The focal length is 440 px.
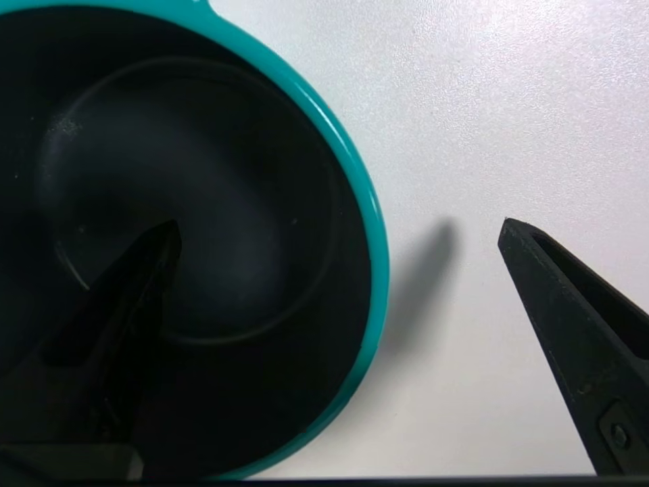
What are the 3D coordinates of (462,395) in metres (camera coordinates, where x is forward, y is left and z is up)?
(0.174, -0.054, -0.060)

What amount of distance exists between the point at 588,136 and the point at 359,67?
0.252ft

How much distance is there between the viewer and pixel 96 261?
153 mm

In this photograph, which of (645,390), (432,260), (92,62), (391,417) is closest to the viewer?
(645,390)

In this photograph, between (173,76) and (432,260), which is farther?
(432,260)

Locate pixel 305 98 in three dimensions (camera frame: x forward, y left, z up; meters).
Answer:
(0.078, 0.004, 0.026)

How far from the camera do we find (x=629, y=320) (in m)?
0.09

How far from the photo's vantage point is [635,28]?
0.13 meters

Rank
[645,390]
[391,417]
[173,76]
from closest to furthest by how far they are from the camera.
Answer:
[645,390]
[173,76]
[391,417]

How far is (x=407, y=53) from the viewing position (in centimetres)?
13.5

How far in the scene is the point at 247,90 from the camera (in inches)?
5.43

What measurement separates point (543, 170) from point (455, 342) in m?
0.07

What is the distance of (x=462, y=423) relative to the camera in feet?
0.58

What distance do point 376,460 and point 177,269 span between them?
11.5cm

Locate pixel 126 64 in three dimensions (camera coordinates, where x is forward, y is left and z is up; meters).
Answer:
(0.129, 0.060, 0.054)

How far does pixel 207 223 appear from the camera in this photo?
15.2 centimetres

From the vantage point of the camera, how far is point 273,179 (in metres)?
0.15

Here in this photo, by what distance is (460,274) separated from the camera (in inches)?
6.22

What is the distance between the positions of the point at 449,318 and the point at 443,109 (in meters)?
0.07

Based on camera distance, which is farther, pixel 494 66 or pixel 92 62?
pixel 494 66

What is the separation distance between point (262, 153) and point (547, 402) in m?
0.15

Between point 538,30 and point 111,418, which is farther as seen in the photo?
point 538,30

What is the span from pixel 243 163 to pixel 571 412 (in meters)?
0.11
